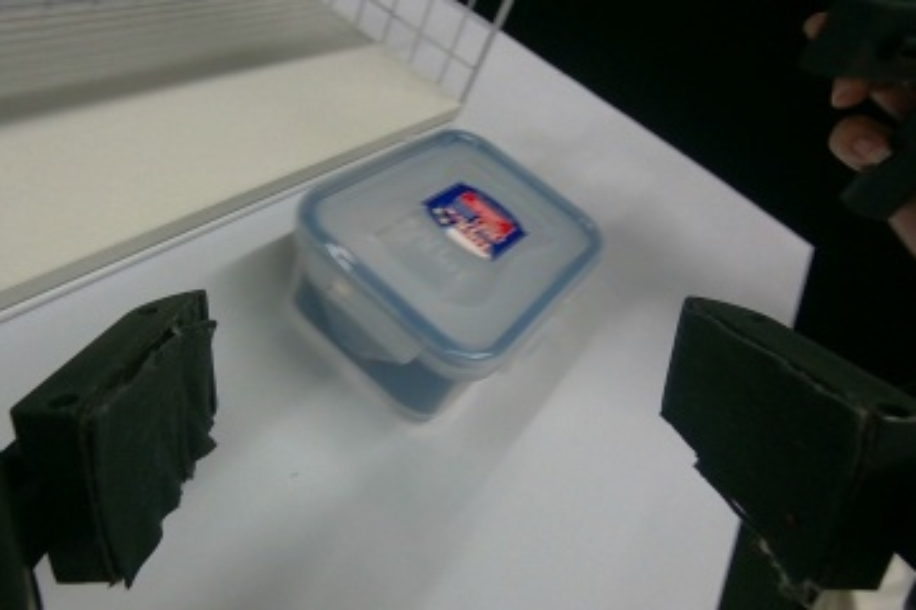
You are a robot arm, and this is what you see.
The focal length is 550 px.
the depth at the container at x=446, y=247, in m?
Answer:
0.207
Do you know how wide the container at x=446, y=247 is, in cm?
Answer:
9.3
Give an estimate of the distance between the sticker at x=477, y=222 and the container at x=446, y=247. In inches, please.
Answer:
0.9
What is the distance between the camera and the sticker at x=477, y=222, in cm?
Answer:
22.2
